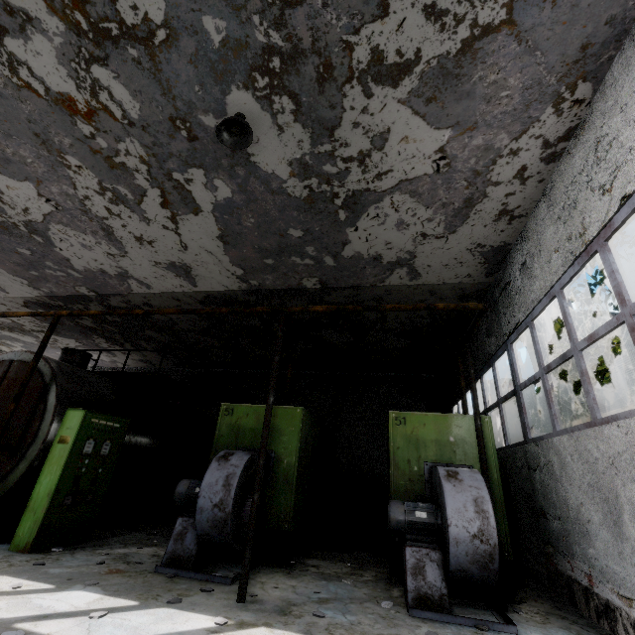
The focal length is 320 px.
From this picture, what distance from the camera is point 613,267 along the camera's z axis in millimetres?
4371

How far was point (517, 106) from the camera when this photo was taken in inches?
191

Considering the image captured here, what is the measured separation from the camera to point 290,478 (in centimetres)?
665

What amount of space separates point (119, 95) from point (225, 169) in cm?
192

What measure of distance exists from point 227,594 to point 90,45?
8130mm

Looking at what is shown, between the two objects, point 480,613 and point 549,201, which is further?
point 549,201

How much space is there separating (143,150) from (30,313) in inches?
192

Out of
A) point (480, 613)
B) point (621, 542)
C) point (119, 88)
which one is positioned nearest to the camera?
point (621, 542)

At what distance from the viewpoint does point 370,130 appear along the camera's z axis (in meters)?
5.37

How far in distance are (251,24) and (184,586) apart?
313 inches

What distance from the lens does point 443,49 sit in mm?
4289

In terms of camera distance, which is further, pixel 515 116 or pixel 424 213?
pixel 424 213

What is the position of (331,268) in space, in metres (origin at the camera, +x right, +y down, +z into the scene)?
(0.41, -1.40, 9.03)

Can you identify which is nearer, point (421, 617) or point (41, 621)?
point (41, 621)

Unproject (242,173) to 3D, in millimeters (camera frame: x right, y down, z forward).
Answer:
(-1500, -2892, 6359)

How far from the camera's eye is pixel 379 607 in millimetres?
4555

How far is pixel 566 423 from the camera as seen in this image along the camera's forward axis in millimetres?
19969

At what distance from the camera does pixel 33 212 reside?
7941 millimetres

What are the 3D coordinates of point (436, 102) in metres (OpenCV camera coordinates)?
(1.83, -3.31, 4.89)

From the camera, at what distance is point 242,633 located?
3506mm

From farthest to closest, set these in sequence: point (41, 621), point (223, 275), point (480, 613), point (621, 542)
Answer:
point (223, 275) → point (480, 613) → point (621, 542) → point (41, 621)

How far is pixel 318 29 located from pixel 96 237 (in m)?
7.66

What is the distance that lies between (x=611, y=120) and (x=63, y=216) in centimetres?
1102
